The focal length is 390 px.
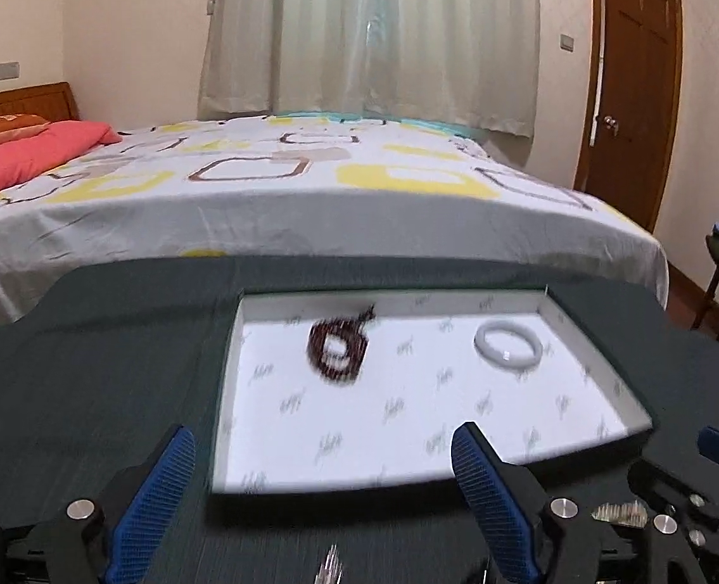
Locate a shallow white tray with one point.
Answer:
(261, 483)

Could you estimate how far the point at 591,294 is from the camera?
0.505 meters

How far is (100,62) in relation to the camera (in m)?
1.480

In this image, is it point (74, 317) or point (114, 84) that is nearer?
point (74, 317)

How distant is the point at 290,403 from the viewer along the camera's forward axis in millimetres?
272

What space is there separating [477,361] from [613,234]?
443mm

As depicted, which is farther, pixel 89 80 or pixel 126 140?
pixel 89 80

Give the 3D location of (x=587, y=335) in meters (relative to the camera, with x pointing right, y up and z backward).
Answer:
(0.222, -0.037, -0.331)

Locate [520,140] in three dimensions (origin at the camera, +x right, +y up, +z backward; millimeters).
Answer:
(869, 818, -1864)

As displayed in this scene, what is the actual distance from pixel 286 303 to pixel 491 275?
0.295m

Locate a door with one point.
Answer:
(635, 78)

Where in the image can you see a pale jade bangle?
(509,345)

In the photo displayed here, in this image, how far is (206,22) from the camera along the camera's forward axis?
1490 mm

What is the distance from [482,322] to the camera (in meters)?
0.386

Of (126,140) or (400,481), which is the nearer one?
(400,481)

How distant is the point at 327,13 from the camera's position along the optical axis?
1.471 meters

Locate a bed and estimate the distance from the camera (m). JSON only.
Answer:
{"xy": [261, 192], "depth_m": 0.537}

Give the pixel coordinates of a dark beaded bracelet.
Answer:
(338, 350)

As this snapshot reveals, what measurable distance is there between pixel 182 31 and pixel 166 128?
0.546m

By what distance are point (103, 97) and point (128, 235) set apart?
1.752 metres

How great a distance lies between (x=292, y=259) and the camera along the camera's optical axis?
516mm

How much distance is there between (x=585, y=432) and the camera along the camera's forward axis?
260mm
